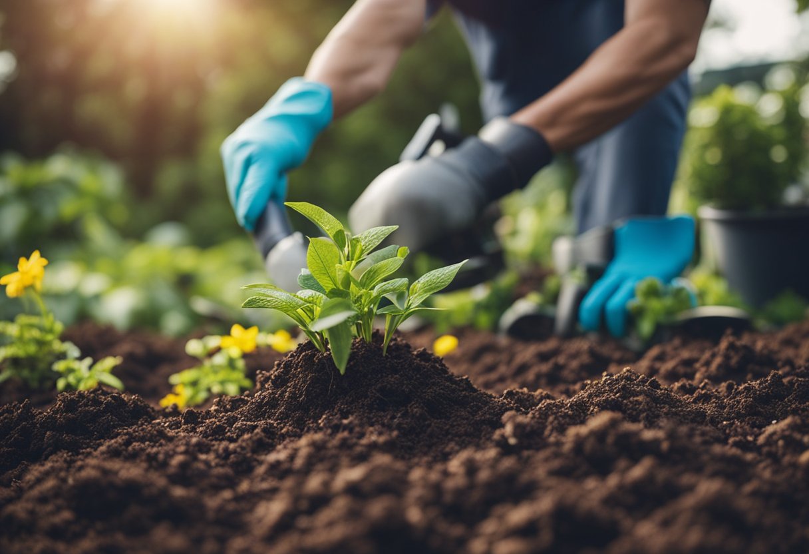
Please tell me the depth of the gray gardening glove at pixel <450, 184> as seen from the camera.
34.9in
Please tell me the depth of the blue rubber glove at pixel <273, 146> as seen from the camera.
35.9in
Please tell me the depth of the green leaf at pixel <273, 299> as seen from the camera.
26.1in
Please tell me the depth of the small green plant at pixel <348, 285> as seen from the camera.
26.5in
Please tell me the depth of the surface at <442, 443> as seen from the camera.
24.6in
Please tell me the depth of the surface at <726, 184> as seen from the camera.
45.7in
